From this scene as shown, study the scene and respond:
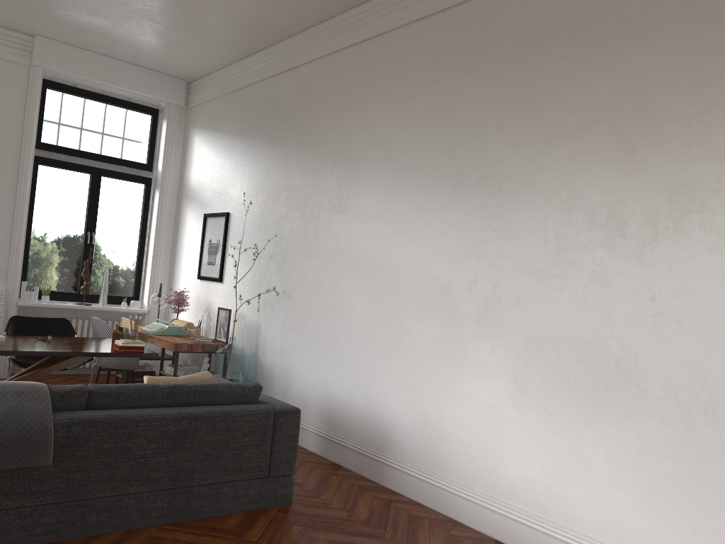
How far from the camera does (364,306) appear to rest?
5.22m

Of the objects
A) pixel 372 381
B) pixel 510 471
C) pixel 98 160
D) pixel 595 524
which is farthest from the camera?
pixel 98 160

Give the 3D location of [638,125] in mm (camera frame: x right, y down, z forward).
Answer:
(1535, -892, 3486)

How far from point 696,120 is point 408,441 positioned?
2.84 meters

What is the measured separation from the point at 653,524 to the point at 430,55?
355 centimetres

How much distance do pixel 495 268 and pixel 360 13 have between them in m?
2.83

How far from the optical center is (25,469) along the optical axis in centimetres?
317

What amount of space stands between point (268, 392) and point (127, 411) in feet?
9.12

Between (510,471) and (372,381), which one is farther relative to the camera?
(372,381)

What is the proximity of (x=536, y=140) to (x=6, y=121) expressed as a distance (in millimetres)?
6174

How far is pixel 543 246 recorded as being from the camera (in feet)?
12.8

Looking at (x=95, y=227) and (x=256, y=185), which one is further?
(x=95, y=227)

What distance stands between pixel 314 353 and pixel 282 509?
1850mm

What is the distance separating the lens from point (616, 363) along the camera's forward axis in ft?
11.4

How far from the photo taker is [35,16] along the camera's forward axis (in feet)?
21.9

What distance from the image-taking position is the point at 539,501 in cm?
377

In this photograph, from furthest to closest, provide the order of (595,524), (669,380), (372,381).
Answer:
1. (372,381)
2. (595,524)
3. (669,380)

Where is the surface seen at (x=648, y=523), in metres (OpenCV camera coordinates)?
(1.49, 1.23, 3.26)

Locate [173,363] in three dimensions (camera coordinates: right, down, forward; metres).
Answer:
(-2.32, 0.95, 7.69)

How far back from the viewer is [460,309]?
4393 millimetres

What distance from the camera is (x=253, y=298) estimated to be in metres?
6.29

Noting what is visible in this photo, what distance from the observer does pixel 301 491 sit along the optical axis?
4461 millimetres

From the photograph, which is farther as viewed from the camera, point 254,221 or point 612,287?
point 254,221
